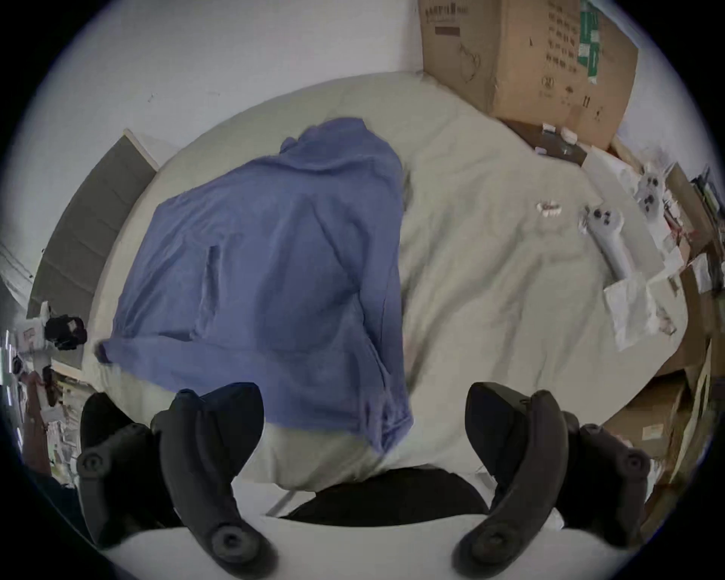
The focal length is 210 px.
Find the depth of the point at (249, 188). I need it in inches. About 11.9 inches.
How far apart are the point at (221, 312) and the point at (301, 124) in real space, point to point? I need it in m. Close to 0.451 meters.
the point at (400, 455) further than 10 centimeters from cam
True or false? True
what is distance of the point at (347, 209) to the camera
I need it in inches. I'd estimate 9.8 inches.
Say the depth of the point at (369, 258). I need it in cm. Maybe 21.6 centimeters.
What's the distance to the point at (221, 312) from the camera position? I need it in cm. 22.2 centimeters, roughly.
